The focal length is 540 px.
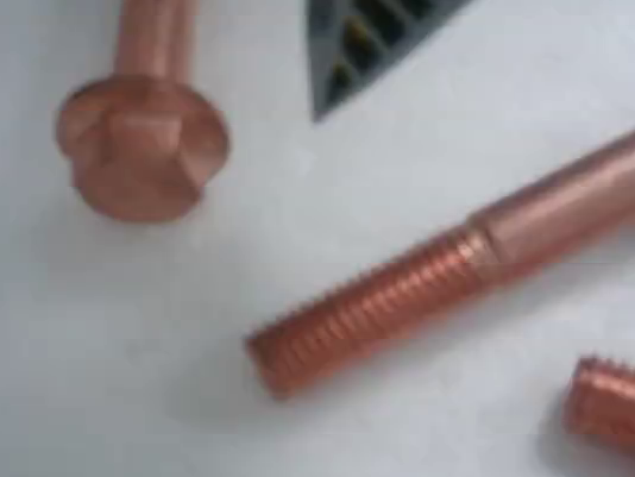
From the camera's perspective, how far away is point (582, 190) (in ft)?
0.505

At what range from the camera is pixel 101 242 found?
16.9 cm

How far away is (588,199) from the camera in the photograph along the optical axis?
154 mm

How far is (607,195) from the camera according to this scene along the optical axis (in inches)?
6.04

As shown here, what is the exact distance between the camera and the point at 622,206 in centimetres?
15.4

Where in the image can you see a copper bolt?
(143,142)
